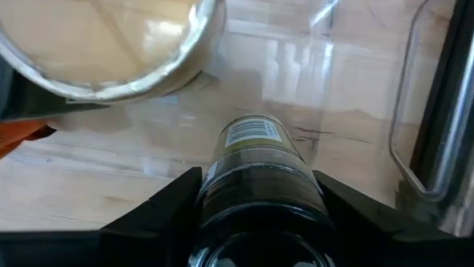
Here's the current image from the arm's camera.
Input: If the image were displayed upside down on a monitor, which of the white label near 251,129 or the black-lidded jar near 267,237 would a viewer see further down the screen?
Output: the white label
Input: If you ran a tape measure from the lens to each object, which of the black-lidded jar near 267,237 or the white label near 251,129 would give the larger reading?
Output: the white label
